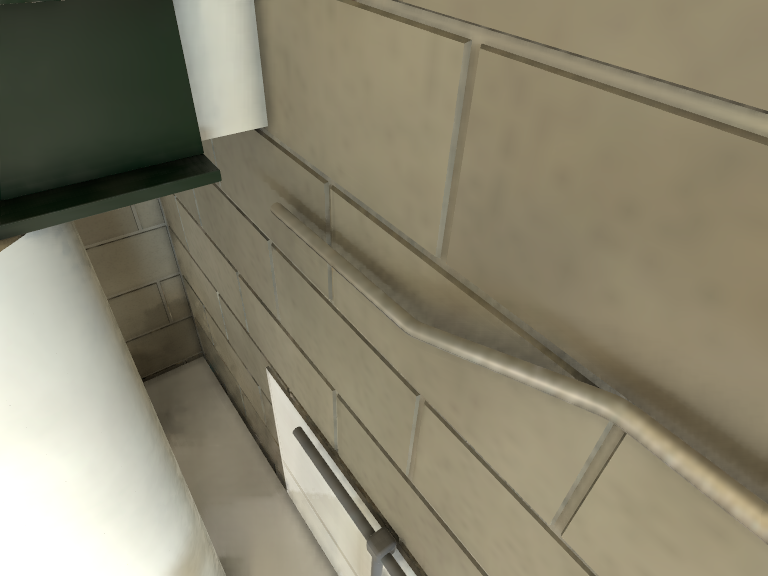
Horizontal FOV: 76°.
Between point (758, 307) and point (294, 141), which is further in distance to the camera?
point (294, 141)

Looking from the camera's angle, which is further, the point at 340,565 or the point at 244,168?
the point at 340,565

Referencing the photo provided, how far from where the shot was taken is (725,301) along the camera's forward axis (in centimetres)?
26.6

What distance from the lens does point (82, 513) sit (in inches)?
25.07

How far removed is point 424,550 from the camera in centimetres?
77.1

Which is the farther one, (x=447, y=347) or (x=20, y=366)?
(x=20, y=366)

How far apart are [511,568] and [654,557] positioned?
0.23 m

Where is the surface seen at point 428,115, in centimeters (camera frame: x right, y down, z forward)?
(3.6, -14.1, 40.0)

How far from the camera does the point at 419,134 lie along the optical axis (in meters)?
0.42

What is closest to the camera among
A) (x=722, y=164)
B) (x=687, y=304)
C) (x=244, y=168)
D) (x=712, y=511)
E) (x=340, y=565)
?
(x=722, y=164)

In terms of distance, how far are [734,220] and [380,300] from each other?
331 millimetres

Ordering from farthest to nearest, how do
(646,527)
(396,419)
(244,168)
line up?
1. (244,168)
2. (396,419)
3. (646,527)

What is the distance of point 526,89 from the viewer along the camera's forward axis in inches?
12.52

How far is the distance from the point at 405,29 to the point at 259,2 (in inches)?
10.39

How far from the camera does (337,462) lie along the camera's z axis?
97.7 centimetres

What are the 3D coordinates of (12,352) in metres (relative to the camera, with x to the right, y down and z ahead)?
(-0.361, 0.063, 0.475)

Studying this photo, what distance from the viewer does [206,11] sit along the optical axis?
54.2cm

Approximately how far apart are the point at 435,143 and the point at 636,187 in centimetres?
17.2

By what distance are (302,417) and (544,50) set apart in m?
0.91

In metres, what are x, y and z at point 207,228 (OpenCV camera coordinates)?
(-0.416, -0.140, 1.152)

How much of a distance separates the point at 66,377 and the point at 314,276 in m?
0.33

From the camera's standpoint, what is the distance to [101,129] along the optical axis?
0.49 m

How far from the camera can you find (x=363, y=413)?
0.77 metres
